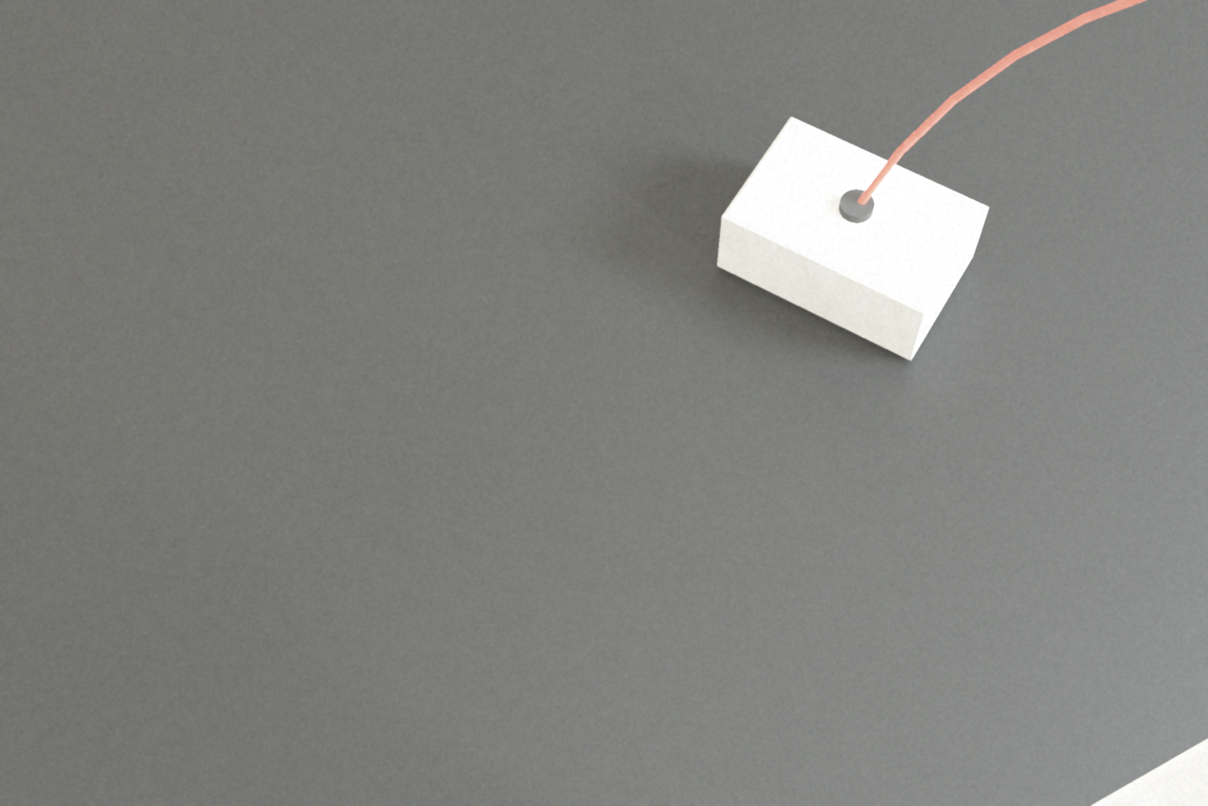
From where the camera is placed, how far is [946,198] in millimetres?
771

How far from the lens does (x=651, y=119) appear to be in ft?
2.794

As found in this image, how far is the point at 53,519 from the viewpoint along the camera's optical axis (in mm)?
744

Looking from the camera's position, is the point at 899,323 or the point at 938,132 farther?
the point at 938,132

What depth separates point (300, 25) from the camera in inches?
34.81

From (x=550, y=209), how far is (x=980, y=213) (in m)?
0.208

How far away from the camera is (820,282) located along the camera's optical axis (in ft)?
2.520

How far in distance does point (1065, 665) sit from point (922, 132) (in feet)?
0.783

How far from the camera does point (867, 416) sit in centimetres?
76.6

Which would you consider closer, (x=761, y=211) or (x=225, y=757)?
(x=225, y=757)

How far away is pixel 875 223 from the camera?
0.765m

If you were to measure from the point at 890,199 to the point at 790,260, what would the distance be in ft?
0.180

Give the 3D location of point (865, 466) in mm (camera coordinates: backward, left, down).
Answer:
(-754, -119, 29)

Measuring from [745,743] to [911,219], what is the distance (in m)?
0.252

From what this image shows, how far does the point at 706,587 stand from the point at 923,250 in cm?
18.3

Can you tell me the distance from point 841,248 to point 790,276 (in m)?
0.031

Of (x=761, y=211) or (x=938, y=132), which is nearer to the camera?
(x=761, y=211)

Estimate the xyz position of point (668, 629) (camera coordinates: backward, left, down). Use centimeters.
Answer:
(-71.6, -2.8, 9.8)

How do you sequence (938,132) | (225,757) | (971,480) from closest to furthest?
1. (225,757)
2. (971,480)
3. (938,132)

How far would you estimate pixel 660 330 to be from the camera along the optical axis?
0.790 meters

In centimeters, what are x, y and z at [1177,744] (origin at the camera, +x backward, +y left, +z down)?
(-69.0, -23.8, 14.2)

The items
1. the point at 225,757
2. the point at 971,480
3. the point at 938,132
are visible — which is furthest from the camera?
the point at 938,132

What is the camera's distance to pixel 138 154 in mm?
843
